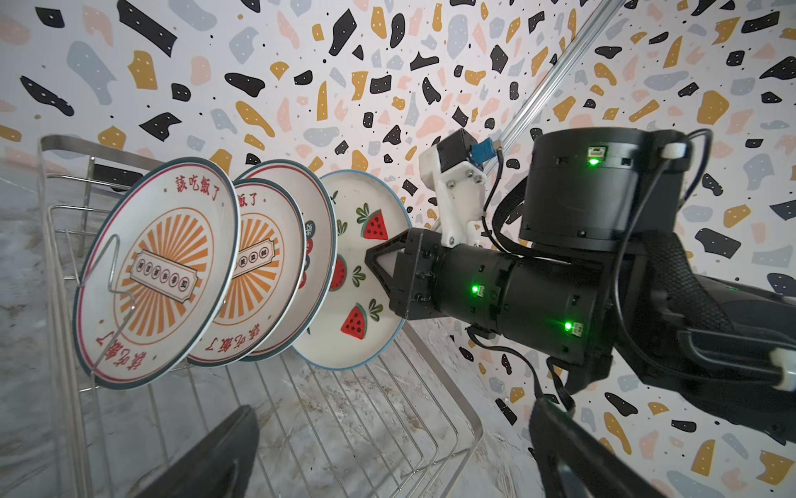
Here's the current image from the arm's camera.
Question: For the plate at 172,220, the stationary target, which direction must the dish rack at 374,429 be moved horizontally in the image?
Answer: Left.

Question: The dish rack at 374,429 remains still. In the picture, must the plate at 172,220 travel down or up to get to it?
Answer: Down.

Question: Tell me whether the dish rack at 374,429 has to head closer to the camera or farther from the camera to reach the plate at 172,220.
Answer: Closer.

